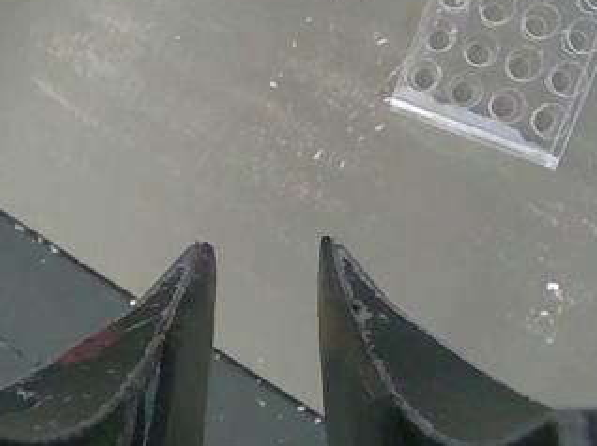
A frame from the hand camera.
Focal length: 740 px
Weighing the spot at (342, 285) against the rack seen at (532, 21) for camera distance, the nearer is the spot at (342, 285).
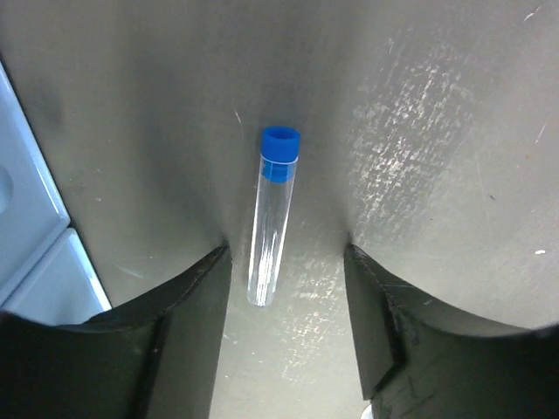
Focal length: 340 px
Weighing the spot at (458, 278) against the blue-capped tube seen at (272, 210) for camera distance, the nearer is the blue-capped tube seen at (272, 210).
